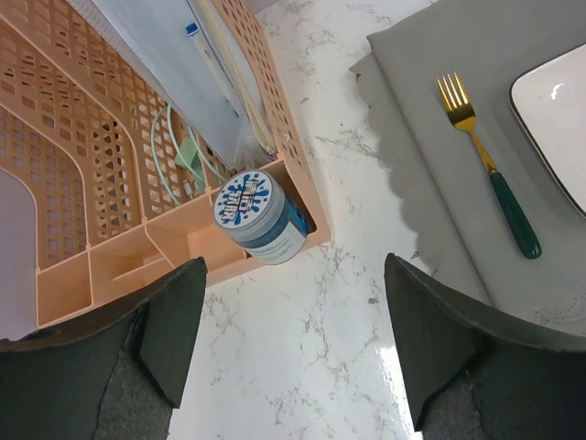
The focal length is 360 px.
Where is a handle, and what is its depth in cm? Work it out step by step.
Pixel: (524, 234)
Opposite edges: (493, 172), (535, 258)
Size in the image = √((535 − 493)² + (258 − 172)²) = 96 px
Actual size ≈ 8.3 cm
Depth = focal length × actual size / size in the image = 360 × 8.3 / 96 = 31.1 cm
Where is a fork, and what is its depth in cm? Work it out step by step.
Pixel: (456, 101)
Opposite edges: (443, 76), (532, 258)
Size in the image = √((532 − 443)² + (258 − 76)²) = 203 px
Actual size ≈ 19.8 cm
Depth = focal length × actual size / size in the image = 360 × 19.8 / 203 = 35.1 cm
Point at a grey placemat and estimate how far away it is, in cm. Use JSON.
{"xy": [493, 40], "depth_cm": 36.1}
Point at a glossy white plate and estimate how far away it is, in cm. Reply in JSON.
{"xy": [548, 95], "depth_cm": 31.4}
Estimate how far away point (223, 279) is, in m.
0.409
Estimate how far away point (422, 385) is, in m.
0.104
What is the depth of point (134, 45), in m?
0.313
